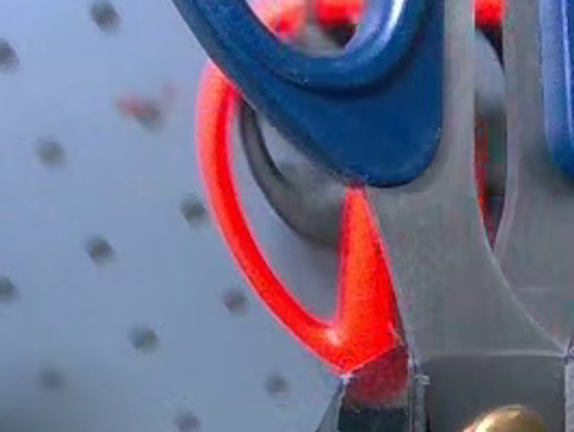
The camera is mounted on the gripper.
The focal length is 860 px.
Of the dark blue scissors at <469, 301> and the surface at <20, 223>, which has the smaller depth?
the dark blue scissors at <469, 301>
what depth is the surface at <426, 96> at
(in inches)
3.4 in
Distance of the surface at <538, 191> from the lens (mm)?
92 mm
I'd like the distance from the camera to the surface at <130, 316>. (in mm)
233 mm
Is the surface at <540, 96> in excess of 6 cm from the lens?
yes
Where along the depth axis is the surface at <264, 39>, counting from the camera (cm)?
8.0 cm
